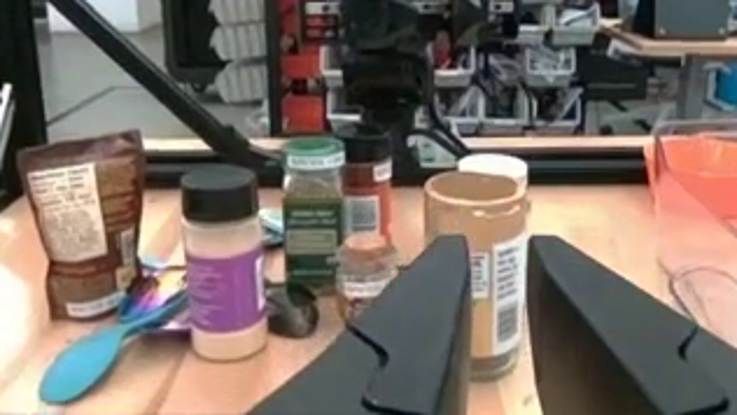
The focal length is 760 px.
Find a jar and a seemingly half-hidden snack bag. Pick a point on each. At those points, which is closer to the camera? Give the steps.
Jar: pixel (220, 227), depth: about 42.8 cm
Seemingly half-hidden snack bag: pixel (80, 173), depth: about 47.3 cm
Comparison: 42.8 < 47.3
Closer to the camera: jar
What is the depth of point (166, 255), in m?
0.59
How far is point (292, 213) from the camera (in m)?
0.51
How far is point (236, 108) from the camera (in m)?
2.85
